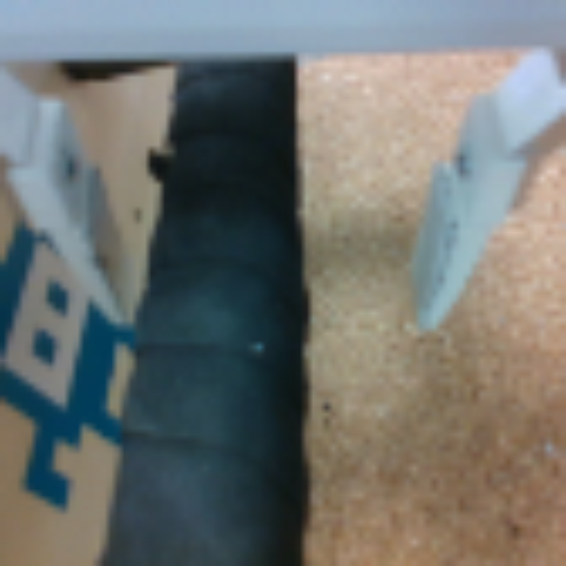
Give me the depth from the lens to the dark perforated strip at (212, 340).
About 4.3 in from the camera.
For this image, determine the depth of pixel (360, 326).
Looks like 11.8 in.
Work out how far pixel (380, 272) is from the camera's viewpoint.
About 12.2 in from the camera.
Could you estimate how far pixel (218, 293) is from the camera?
Its depth is about 4.5 in.
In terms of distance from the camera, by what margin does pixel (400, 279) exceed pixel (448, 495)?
It's 2.0 in deeper.
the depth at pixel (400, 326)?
Looks like 11.7 in.
